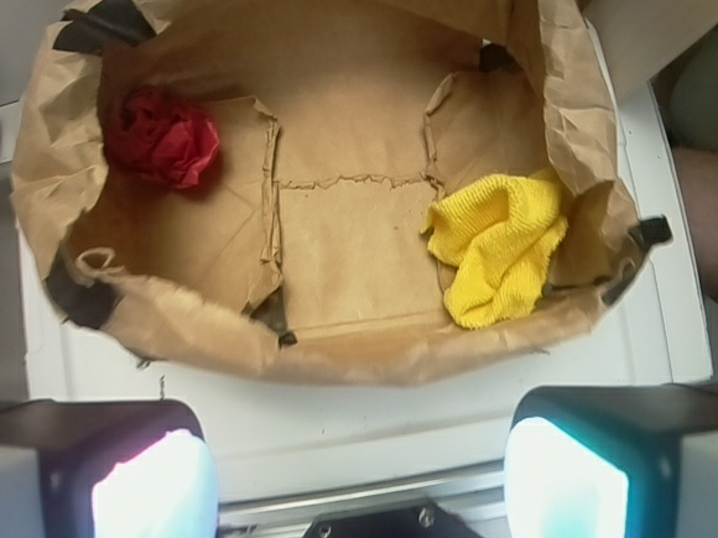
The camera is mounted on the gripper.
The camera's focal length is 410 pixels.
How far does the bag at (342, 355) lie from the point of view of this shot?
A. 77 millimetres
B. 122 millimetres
B
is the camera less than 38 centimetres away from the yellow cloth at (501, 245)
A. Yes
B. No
A
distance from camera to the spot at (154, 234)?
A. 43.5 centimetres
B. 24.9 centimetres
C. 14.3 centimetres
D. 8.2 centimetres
B
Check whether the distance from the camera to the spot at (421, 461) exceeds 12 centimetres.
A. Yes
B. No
A
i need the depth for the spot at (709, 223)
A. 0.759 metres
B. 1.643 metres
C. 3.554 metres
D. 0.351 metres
D
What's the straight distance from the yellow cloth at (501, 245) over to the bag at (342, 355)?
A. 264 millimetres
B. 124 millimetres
B
